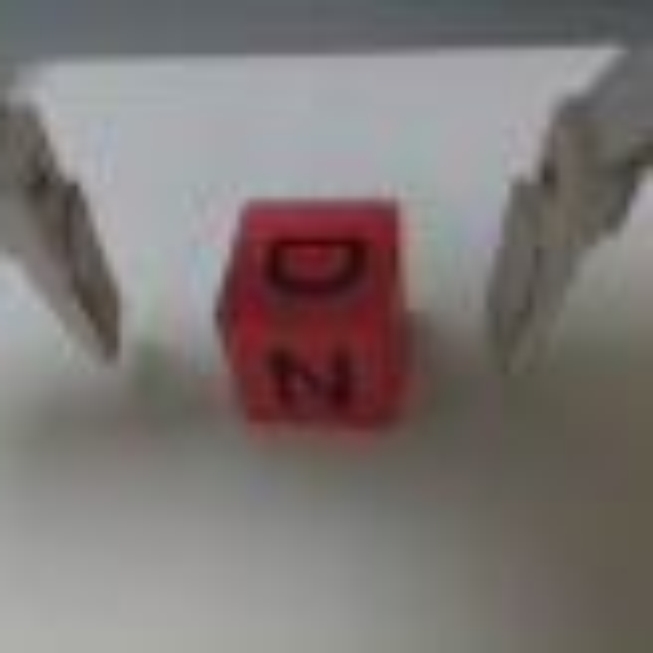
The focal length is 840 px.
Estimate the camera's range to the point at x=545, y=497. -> About 6.7 inches.
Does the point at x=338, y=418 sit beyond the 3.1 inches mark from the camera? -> Yep
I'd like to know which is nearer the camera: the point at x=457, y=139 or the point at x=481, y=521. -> Pretty sure it's the point at x=481, y=521.
